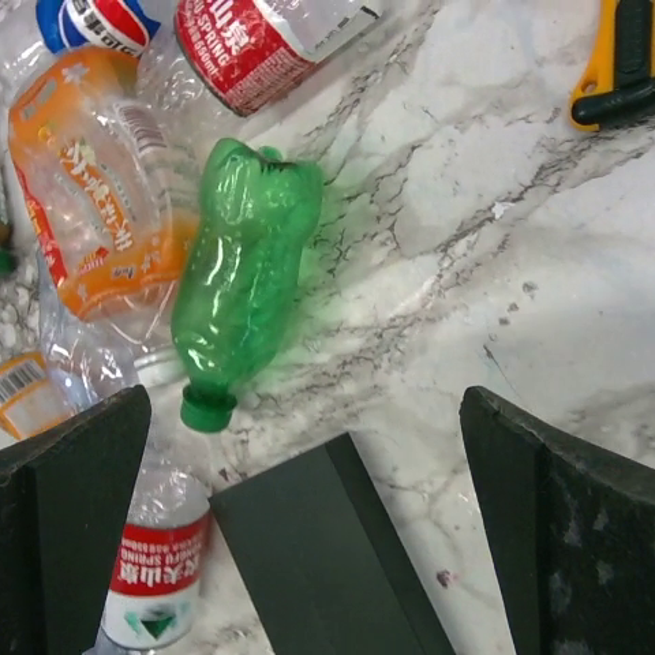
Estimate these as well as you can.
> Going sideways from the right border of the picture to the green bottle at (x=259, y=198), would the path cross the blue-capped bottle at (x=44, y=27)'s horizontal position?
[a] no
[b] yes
a
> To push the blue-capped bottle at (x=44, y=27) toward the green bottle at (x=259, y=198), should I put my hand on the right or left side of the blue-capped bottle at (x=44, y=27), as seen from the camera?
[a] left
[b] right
a
